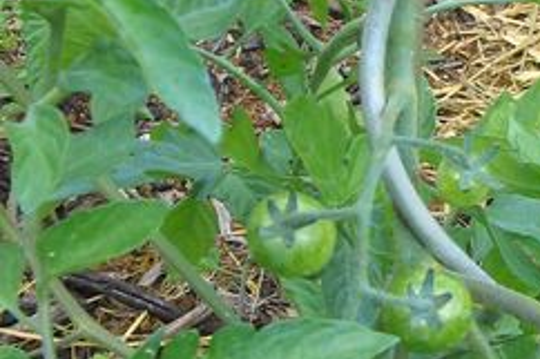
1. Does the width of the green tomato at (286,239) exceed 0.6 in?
yes
